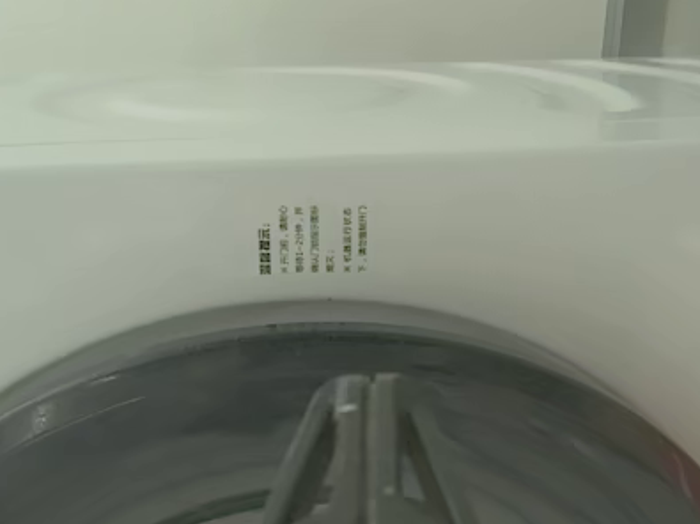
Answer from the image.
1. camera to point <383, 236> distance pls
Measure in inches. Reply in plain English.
It's about 15.5 inches away.
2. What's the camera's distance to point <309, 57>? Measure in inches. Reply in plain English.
37.7 inches from the camera.
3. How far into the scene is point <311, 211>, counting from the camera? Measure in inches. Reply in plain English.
The camera is 15.3 inches from point <311, 211>.
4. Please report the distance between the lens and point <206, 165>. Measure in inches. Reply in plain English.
It's 15.0 inches away.
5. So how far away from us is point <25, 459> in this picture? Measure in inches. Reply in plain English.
Roughly 14.8 inches.
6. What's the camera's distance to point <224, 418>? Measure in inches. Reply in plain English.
Looks like 15.1 inches.
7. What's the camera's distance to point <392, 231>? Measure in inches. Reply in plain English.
It's about 15.5 inches away.
